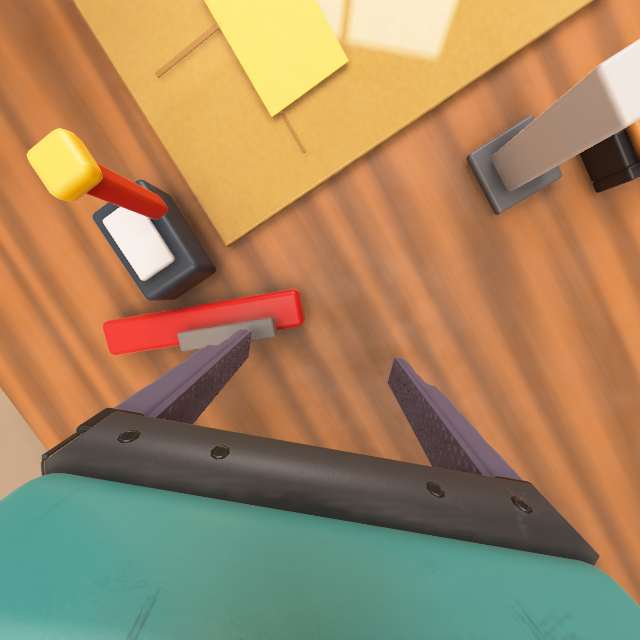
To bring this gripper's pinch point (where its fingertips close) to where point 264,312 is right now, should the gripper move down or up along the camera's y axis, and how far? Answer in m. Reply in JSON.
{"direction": "up", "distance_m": 0.039}

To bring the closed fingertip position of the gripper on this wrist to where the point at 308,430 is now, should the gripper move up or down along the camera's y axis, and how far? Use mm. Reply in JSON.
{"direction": "down", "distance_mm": 88}

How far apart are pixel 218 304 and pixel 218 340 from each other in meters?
0.035

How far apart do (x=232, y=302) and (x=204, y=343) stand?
0.045 metres

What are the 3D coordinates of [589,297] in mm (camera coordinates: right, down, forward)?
(253, -21, 228)

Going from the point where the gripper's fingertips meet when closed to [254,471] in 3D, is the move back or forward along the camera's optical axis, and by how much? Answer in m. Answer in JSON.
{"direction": "back", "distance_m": 0.145}

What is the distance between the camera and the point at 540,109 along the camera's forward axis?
211mm

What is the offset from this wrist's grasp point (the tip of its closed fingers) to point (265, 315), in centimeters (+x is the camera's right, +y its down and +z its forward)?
(-5.2, -3.6, 2.0)

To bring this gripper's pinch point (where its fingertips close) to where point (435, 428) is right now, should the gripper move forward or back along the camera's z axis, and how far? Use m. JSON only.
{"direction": "back", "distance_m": 0.080}

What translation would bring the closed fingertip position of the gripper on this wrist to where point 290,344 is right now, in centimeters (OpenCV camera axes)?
(-3.2, -0.6, 4.6)

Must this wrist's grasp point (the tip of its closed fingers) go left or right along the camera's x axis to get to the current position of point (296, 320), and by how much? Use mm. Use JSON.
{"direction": "left", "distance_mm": 23}

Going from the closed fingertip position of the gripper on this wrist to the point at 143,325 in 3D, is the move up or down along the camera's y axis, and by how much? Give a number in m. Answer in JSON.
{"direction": "up", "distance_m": 0.026}

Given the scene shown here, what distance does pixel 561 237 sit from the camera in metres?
0.223

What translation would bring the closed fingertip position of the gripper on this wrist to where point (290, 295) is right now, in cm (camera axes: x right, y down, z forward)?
(-2.8, -5.4, 1.6)

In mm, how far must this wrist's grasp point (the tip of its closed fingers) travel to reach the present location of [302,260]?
99

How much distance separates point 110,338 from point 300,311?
19.0cm

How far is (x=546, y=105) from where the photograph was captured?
0.211m

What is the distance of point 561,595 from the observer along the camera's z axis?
46 mm

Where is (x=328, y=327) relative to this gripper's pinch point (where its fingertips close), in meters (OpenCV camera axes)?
(0.008, -0.024, 0.042)

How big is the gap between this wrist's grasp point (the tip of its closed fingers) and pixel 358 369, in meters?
0.063
